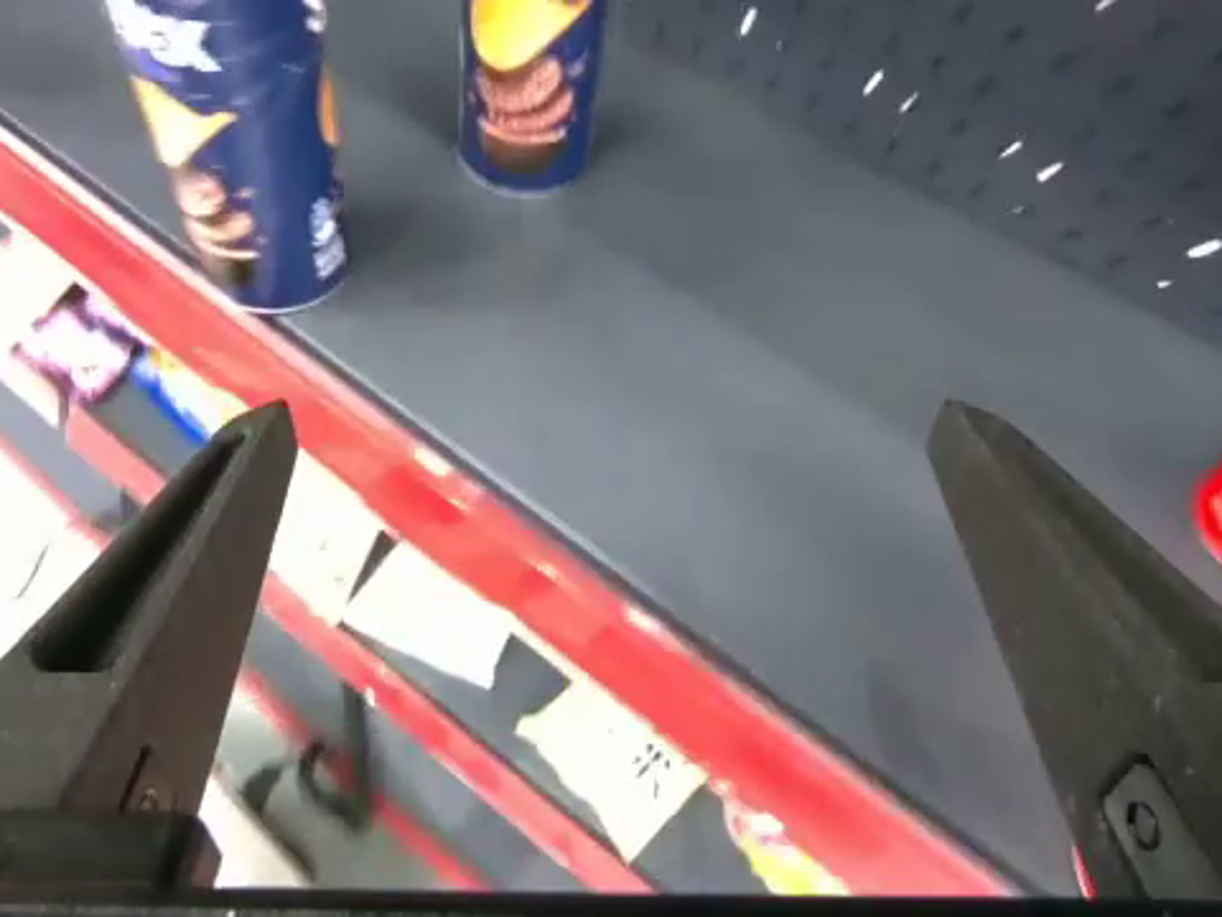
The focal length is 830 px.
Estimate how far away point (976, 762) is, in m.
0.28
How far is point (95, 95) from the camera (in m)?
0.43
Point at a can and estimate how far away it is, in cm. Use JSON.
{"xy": [227, 67], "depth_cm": 25.9}
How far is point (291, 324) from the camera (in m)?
0.35
